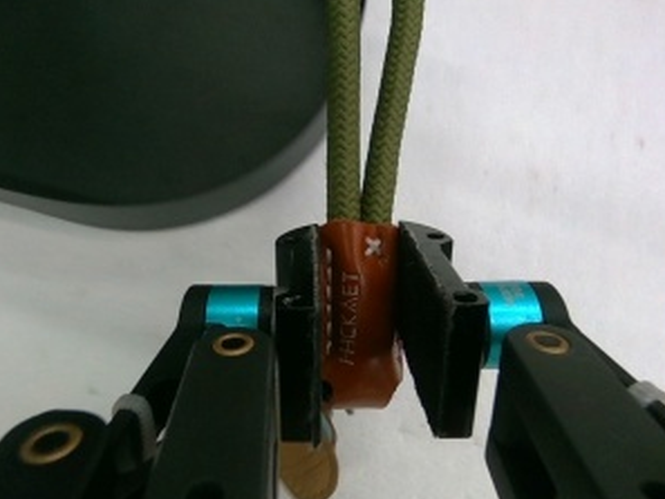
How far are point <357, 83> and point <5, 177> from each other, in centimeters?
The distance is about 13.1 cm.
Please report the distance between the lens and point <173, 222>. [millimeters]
Approximately 156 mm.
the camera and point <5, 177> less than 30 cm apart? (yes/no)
Yes
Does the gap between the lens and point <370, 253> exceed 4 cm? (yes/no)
Yes
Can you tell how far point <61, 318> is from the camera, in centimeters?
Approximately 15.2 cm.
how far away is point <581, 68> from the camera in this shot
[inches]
Close to 7.7 in.
